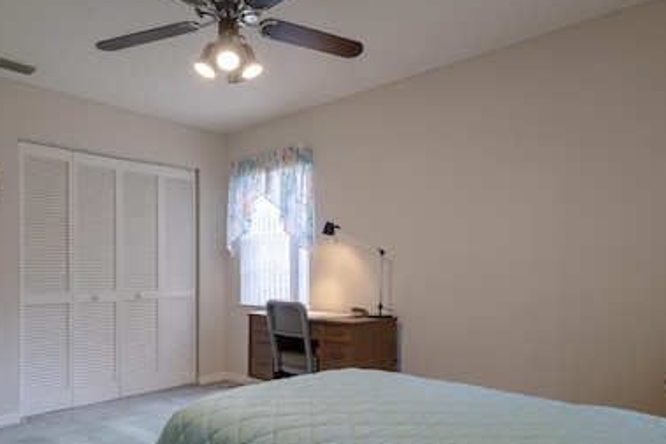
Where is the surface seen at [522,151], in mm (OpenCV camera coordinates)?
(1170, -421, 3194)

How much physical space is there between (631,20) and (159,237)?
3885 mm

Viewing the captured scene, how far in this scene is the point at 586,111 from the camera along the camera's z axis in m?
2.97

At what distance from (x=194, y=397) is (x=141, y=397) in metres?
0.47

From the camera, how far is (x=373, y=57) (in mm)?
3420

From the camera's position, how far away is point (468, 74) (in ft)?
11.4

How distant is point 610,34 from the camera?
2.91 m

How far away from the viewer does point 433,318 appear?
3.51 meters

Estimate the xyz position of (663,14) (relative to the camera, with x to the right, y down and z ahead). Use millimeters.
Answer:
(1692, -1050, 2750)

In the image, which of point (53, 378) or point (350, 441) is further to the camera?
point (53, 378)

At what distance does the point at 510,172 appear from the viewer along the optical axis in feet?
10.6

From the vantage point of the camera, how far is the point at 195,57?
11.0 ft

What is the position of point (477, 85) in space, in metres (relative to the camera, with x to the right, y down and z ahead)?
(0.94, -0.89, 3.43)

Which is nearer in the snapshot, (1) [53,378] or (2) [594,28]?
(2) [594,28]

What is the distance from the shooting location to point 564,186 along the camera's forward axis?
301cm

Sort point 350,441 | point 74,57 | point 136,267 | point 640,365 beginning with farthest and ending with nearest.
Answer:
point 136,267 → point 74,57 → point 640,365 → point 350,441

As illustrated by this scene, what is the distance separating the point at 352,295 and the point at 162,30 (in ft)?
8.03

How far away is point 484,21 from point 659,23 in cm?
87

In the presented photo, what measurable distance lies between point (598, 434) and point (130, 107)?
14.0ft

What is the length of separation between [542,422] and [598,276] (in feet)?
5.59

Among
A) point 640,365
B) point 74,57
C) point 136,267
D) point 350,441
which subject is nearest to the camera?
point 350,441

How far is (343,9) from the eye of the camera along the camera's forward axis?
9.20 ft

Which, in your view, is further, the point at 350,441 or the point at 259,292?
the point at 259,292
